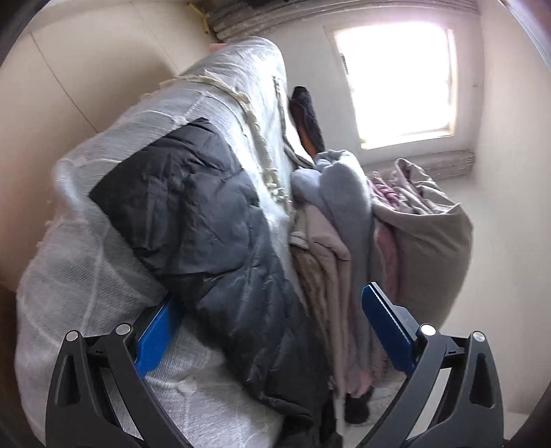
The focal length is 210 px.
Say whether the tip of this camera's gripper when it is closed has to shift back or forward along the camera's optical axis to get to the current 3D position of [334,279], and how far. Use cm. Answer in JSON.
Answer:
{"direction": "forward", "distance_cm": 29.6}

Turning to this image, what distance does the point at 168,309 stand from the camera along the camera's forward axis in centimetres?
8.5

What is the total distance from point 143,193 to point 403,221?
496 millimetres

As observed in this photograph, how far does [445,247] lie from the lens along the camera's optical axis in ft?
1.319

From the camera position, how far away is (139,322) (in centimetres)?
7.0

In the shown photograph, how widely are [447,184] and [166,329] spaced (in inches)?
137.70

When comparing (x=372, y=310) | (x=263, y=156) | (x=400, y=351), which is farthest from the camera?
(x=263, y=156)

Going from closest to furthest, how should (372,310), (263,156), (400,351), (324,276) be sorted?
(400,351) < (372,310) < (263,156) < (324,276)

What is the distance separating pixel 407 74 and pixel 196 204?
8.580 ft

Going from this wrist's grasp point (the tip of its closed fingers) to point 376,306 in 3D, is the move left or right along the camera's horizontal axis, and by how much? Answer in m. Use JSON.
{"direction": "right", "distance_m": 0.052}

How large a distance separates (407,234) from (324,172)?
9.90 inches

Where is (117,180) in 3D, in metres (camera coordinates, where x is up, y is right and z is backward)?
(0.022, -0.077, -0.082)

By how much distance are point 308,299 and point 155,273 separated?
0.398m

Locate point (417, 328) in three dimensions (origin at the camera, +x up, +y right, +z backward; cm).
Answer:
(-4.3, 6.0, -6.6)

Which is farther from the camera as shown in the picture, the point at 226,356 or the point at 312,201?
the point at 312,201

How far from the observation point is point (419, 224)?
1.349 feet

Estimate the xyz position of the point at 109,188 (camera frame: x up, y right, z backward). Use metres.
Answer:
(0.018, -0.080, -0.079)

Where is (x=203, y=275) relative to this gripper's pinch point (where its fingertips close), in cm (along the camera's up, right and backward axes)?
(1.0, -3.5, 3.1)

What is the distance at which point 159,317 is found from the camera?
0.250 feet

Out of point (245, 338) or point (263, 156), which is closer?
point (245, 338)

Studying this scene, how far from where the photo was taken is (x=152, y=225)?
88mm

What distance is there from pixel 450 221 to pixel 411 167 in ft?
1.040

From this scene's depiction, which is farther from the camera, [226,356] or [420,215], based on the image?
[420,215]

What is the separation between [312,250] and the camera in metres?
0.409

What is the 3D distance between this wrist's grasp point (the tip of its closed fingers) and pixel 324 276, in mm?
321

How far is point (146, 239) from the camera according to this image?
0.276 feet

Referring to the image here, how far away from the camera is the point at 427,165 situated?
225.0cm
